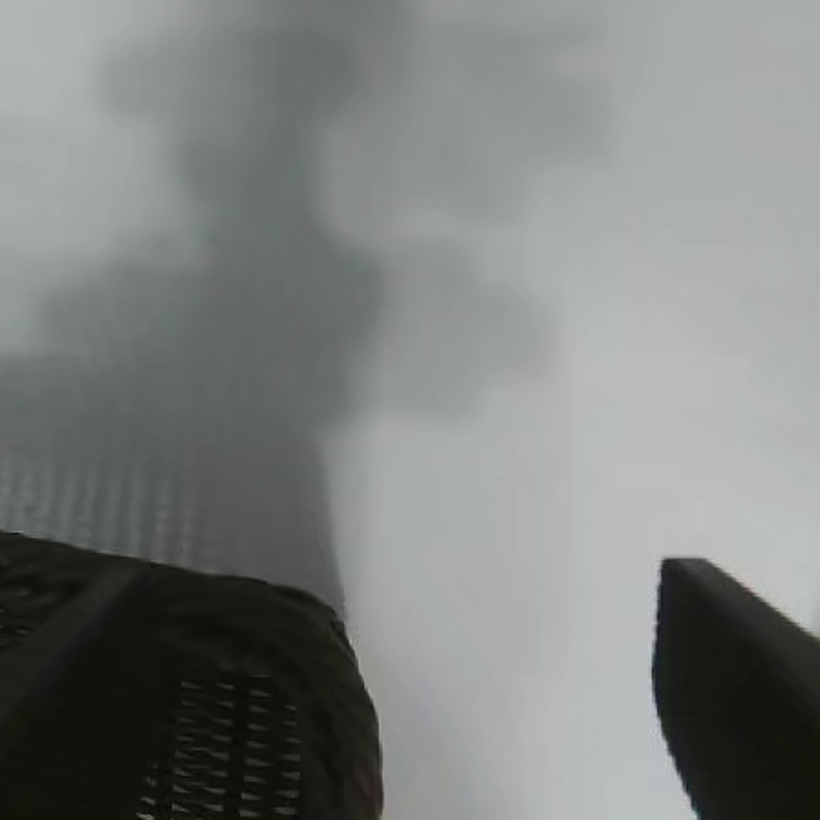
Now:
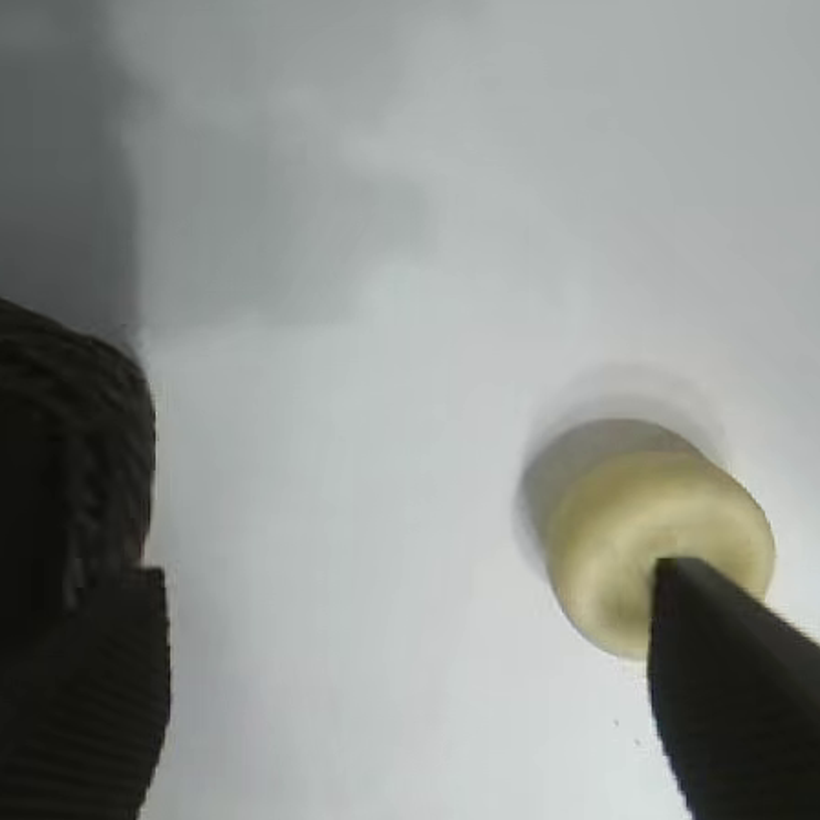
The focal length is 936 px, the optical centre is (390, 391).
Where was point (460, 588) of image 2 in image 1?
hidden
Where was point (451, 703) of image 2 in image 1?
out of view
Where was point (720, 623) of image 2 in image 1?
on the gripper
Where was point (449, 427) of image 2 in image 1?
hidden
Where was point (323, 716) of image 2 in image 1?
out of view
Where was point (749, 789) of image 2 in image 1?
on the gripper
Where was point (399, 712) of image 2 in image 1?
out of view
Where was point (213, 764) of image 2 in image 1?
out of view
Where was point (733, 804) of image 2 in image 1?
on the gripper
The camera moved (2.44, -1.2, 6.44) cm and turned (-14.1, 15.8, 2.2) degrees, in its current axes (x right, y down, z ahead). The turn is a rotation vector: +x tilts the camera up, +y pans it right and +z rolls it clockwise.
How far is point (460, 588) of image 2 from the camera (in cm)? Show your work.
Match in image 1: hidden, so can't triangulate
Estimated depth ≈ 25.6 cm
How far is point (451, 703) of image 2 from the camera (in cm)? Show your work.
Match in image 1: out of view, so can't triangulate
Estimated depth ≈ 26.2 cm
